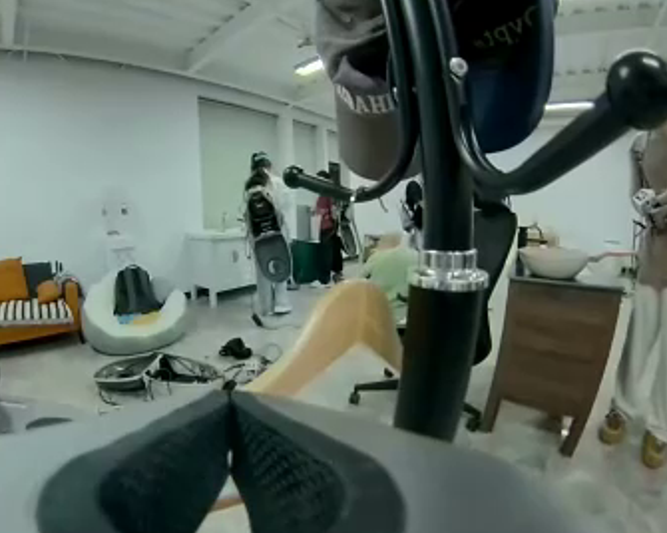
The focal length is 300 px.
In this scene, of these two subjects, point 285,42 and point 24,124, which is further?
point 285,42

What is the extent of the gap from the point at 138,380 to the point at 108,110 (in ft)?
8.847

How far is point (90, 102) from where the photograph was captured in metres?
2.062

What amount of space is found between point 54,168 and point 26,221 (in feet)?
1.938

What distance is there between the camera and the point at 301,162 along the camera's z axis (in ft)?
15.704

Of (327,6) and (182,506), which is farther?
(327,6)

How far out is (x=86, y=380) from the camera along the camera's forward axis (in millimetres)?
1416

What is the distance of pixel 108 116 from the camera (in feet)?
7.332

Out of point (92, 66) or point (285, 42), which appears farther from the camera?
point (285, 42)

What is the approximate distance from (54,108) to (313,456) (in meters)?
3.433

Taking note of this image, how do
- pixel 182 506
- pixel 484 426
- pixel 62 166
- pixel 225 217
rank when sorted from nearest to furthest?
1. pixel 182 506
2. pixel 484 426
3. pixel 62 166
4. pixel 225 217

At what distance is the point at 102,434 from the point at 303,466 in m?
0.053

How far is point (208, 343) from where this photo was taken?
7.384ft

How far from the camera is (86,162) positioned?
2130 mm

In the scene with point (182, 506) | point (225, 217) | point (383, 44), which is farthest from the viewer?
point (225, 217)

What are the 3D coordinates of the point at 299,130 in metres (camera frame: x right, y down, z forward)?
(-0.466, -2.236, 4.688)

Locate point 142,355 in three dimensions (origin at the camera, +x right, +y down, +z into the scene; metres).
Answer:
(-1.390, 0.711, 1.917)

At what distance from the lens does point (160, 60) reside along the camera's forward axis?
8.045 ft

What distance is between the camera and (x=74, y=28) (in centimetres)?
160.8

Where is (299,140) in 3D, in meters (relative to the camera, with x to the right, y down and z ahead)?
(-0.474, -2.060, 4.694)

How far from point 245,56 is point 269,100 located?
39.70 inches

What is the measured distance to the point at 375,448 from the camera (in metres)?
0.072

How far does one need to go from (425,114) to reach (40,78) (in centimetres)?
348.8
